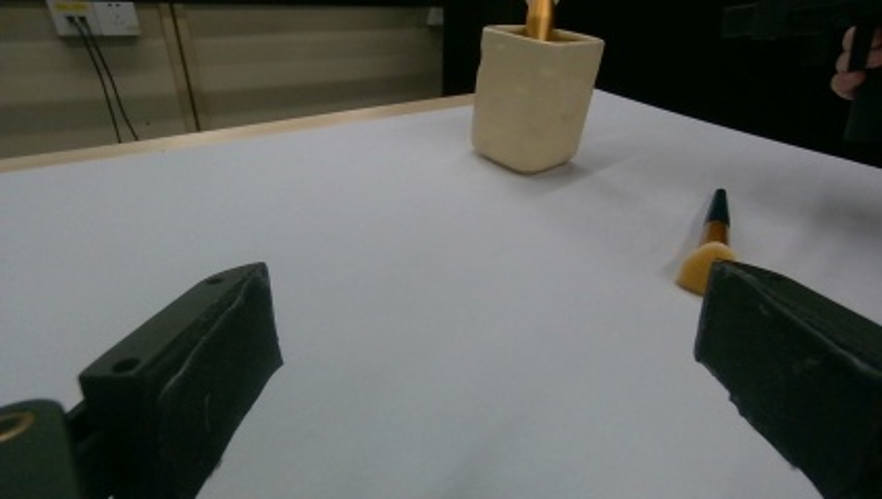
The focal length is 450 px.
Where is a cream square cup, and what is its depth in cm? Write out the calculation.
Location: (537, 75)
Edge pixels: (525, 173), (542, 41)
Span in pixels = sqrt((542 - 525)^2 + (173 - 41)^2) = 133 px
True span: about 10.4 cm
Distance = focal length * true span / span in pixels = 450 * 10.4 / 133 = 35.2 cm
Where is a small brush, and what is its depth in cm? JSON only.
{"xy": [695, 267], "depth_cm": 26.8}
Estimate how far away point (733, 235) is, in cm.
33.3
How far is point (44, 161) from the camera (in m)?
0.391
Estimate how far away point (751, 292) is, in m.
0.078
